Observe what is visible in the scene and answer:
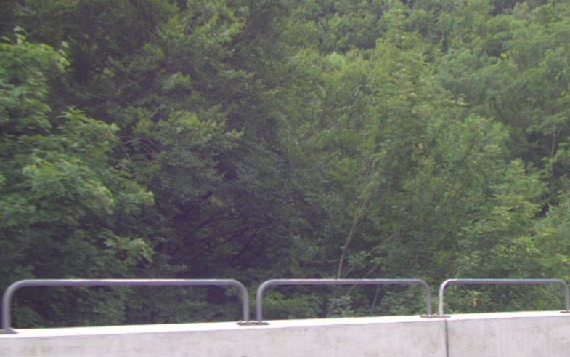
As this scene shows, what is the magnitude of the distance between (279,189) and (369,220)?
3.15 metres

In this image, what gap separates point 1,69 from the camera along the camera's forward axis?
882 cm

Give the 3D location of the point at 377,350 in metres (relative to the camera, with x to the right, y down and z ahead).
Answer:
(0.94, 1.69, 7.25)

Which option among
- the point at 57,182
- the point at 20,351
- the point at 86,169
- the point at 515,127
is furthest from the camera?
the point at 515,127

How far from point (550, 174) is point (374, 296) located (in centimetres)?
5161

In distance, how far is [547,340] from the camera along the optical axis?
8722 millimetres

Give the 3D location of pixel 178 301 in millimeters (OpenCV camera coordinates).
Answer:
(-2202, 2419, 14414)

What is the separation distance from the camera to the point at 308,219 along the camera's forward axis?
63.1ft

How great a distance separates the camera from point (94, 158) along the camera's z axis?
10766 mm

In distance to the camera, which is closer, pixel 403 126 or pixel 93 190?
pixel 93 190

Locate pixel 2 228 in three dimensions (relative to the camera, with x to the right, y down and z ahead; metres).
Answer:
(-3.54, 0.60, 8.70)

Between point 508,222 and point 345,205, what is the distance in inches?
131

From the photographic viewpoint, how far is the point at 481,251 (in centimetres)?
1392

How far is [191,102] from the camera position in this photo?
13.8 meters

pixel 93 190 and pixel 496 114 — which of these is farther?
pixel 496 114

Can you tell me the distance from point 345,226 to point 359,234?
79 cm

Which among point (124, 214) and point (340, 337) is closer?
point (340, 337)

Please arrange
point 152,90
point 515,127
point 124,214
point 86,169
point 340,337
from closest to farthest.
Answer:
point 340,337 < point 86,169 < point 124,214 < point 152,90 < point 515,127

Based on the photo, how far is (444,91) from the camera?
1354 cm

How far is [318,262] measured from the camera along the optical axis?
1720 centimetres

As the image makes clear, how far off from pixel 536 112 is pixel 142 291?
53.3m

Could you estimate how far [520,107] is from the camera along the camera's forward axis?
6328 centimetres

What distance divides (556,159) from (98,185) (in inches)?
2539
